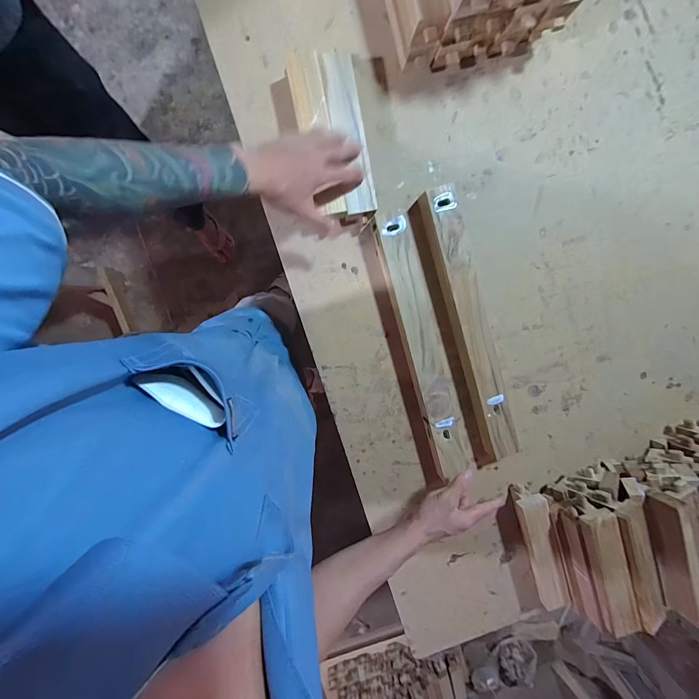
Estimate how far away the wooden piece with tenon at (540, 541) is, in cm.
62.8
